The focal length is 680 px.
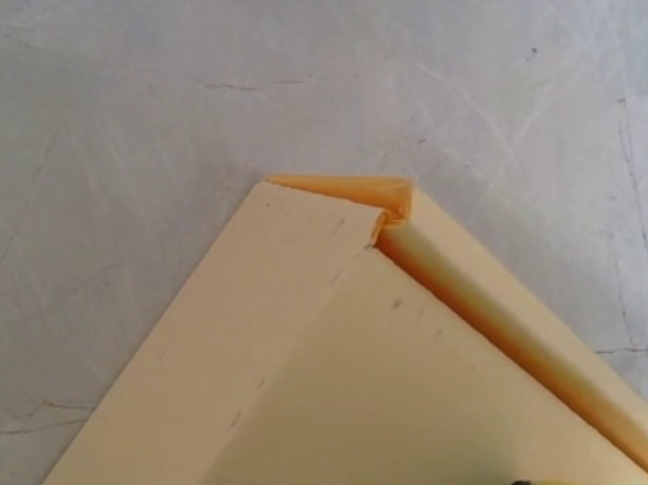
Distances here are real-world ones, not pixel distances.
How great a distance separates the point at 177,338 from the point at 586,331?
3.69 inches

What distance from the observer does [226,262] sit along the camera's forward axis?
0.331ft

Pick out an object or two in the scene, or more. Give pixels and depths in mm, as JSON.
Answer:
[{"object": "box", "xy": [376, 451], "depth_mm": 81}]

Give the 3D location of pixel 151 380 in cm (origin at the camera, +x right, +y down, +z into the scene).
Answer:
(-2.4, 2.0, 9.4)

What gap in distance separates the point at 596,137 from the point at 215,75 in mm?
79

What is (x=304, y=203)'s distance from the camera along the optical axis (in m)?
0.093

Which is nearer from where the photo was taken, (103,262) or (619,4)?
(103,262)

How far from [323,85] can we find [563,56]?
51mm

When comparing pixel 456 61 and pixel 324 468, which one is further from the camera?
pixel 456 61

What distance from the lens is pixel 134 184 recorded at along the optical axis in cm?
10.4

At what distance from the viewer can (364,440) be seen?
0.264 feet

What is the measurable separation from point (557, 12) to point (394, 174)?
0.145 ft

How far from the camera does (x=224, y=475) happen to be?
0.073 meters

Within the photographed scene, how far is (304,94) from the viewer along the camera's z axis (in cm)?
11.4

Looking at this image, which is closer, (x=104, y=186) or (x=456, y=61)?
(x=104, y=186)

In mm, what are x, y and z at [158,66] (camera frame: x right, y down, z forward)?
(-25, -27, 103)

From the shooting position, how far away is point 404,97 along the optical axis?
4.83 inches

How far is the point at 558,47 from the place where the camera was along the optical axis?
0.135m
